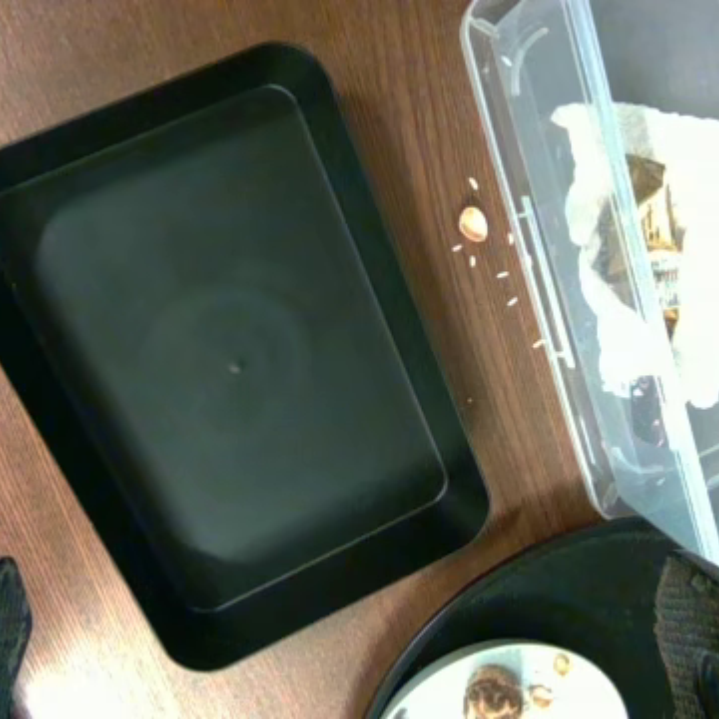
[request] Would a 50 centimeters advance of the TCP along its approach vector fall short of the shallow black tray at (160,240)? True or false?
[reply] False
[request] For the shallow black tray at (160,240), what's the left/right correction for the gripper in cm?
[reply] Around 9.5 centimeters to the left.
